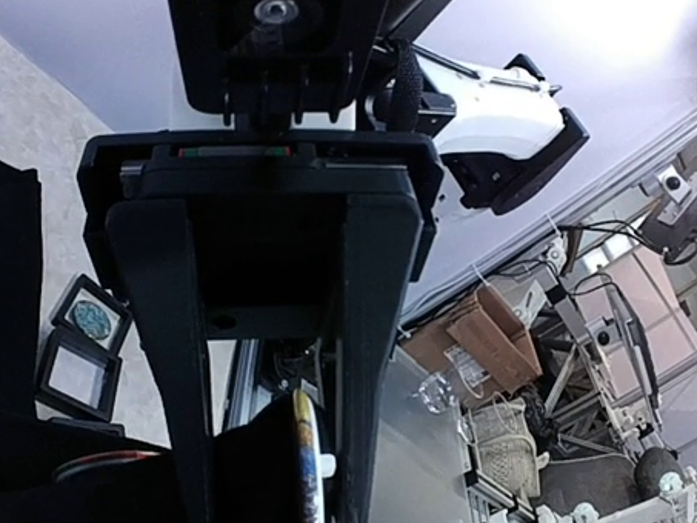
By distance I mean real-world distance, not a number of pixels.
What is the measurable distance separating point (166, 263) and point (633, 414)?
357.8 centimetres

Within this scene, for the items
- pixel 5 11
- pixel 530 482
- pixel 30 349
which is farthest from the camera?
pixel 530 482

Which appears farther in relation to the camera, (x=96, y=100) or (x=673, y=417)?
(x=673, y=417)

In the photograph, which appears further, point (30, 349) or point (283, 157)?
point (30, 349)

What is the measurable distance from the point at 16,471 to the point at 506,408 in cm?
145.0

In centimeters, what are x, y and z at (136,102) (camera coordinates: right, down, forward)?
(-29.7, -22.8, 70.2)

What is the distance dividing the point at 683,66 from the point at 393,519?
0.783 m

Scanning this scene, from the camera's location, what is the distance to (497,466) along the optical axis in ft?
4.145

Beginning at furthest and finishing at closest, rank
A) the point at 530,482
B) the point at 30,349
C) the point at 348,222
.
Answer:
the point at 530,482 > the point at 30,349 > the point at 348,222

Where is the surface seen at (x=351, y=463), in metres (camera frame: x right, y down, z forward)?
(0.001, 0.046, 0.117)

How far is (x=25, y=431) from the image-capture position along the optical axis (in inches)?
10.04

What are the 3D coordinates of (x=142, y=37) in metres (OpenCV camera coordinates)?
(-0.271, -0.304, 0.648)

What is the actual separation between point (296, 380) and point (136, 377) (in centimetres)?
23.1

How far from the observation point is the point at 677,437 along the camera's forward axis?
322.2 cm

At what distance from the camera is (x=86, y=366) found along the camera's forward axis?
0.425m

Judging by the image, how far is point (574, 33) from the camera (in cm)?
66.5

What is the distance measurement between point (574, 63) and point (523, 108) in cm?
38.5

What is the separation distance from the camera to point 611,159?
0.780 metres

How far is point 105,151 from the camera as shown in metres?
0.149

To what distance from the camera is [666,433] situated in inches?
129.10

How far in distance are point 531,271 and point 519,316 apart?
0.115 m

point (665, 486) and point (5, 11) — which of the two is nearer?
point (5, 11)

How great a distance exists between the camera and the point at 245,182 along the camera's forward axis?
0.452 feet
